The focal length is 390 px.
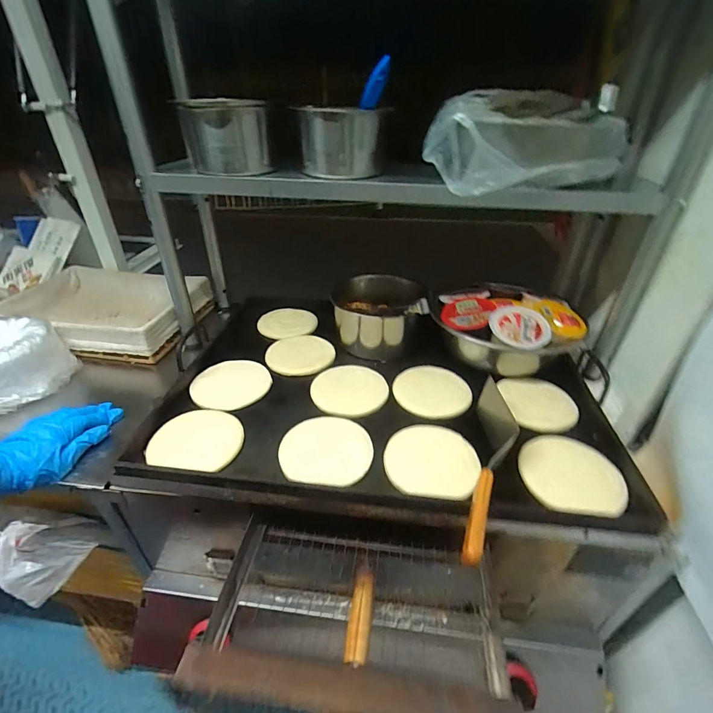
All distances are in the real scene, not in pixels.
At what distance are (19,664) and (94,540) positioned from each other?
2.623ft

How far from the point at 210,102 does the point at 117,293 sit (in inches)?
21.60

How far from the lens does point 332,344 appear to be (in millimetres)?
746

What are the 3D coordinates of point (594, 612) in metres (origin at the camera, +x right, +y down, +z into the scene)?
(0.320, 0.344, 0.518)

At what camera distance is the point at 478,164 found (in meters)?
0.538

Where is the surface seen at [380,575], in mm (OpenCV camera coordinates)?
(35, 325, 572)

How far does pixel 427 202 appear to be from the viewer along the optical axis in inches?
22.55

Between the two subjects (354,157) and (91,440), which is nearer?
(91,440)

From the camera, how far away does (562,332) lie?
63.0 cm

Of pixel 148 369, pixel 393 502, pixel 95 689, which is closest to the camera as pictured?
pixel 393 502

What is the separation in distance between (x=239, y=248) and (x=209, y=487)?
62.7 centimetres

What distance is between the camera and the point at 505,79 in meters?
0.852

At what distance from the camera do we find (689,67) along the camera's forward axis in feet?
1.973

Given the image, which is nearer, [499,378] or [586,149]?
[586,149]

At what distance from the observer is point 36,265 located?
1088mm

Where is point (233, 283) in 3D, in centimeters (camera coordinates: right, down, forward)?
(-31.7, -18.9, 99.6)

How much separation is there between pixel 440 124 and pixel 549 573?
60.8cm

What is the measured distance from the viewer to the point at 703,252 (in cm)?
56.4

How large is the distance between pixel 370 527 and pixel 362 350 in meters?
0.325

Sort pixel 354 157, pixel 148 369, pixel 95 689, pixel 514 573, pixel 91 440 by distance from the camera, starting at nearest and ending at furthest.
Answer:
1. pixel 514 573
2. pixel 91 440
3. pixel 354 157
4. pixel 148 369
5. pixel 95 689

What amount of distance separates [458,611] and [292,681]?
1.032ft

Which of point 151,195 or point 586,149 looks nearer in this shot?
point 586,149

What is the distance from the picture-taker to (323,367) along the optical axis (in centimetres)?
68.7
